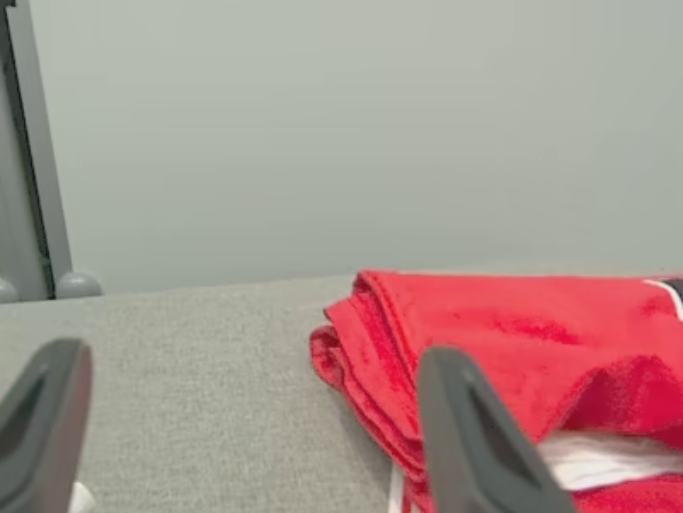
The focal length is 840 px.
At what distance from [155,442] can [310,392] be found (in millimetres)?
68

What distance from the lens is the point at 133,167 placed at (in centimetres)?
68.9

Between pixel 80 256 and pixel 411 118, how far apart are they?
306 mm

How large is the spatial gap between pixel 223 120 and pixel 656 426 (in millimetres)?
485

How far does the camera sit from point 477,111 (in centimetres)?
70.8

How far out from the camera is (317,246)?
74.2cm

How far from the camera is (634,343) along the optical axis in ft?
1.013

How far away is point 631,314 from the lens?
0.334 metres

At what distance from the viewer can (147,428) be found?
1.029ft

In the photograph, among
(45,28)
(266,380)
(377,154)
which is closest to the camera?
(266,380)

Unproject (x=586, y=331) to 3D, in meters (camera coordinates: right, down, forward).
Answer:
(0.092, 0.028, 0.322)

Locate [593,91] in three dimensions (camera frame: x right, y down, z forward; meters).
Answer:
(0.204, -0.136, 0.715)

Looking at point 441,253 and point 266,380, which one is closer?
point 266,380

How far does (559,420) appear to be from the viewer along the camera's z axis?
0.852 ft

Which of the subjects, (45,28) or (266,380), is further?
(45,28)

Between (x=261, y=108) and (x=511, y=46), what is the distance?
204 mm

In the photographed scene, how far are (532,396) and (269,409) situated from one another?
109mm

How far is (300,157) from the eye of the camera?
705 millimetres

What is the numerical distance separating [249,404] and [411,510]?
3.45 inches

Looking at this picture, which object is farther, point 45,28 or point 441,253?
point 441,253

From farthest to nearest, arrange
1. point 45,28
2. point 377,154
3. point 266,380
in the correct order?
point 377,154
point 45,28
point 266,380

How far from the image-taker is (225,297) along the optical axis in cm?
43.8

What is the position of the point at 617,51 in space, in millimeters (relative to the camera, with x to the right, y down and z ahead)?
(219, -164, 704)
